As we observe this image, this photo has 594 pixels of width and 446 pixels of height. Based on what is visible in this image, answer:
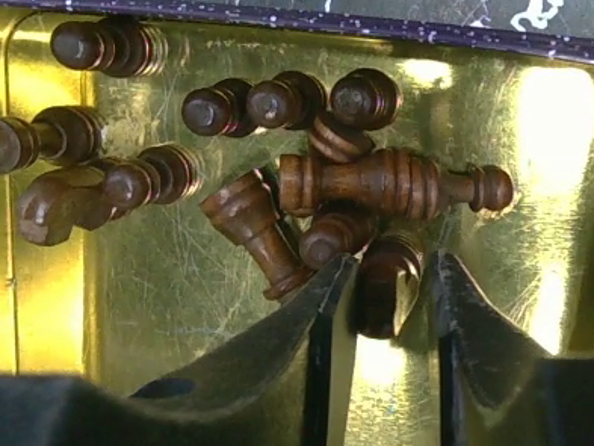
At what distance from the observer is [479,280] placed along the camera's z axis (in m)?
0.174

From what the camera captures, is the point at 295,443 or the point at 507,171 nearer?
the point at 295,443

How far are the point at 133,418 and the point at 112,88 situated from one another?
0.511 feet

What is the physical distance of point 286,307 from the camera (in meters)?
0.113

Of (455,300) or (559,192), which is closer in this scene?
(455,300)

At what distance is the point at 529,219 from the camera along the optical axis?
16.6cm

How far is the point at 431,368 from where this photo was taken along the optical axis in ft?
0.596

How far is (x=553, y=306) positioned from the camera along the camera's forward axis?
170mm

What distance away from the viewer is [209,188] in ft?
0.614

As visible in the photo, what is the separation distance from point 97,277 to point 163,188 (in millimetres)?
41

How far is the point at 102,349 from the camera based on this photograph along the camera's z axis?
0.680 feet

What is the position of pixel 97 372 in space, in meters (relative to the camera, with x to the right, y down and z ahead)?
(-0.057, 0.044, 0.209)

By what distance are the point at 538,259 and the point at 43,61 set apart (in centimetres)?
14.1

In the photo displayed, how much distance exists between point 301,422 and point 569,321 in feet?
0.374

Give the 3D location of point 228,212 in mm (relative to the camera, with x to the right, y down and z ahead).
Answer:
(-16, -3, 169)

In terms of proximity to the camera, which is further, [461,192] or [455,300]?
[461,192]

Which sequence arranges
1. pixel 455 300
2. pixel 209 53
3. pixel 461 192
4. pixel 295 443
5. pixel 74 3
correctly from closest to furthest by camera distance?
pixel 295 443 → pixel 455 300 → pixel 74 3 → pixel 461 192 → pixel 209 53

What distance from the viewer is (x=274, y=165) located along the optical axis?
180 millimetres

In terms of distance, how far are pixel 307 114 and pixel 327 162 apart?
1.3 centimetres

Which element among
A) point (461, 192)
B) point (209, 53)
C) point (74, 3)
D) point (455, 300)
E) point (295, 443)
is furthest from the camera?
point (209, 53)

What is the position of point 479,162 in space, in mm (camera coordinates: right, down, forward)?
(48, -16, 166)

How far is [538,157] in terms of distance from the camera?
16.2 cm

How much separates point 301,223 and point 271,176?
0.015 metres
